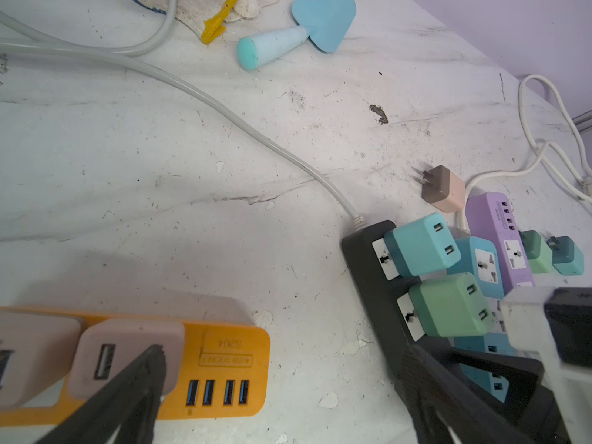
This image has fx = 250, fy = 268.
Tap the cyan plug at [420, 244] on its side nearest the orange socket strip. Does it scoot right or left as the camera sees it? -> right
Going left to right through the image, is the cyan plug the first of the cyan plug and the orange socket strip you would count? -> no
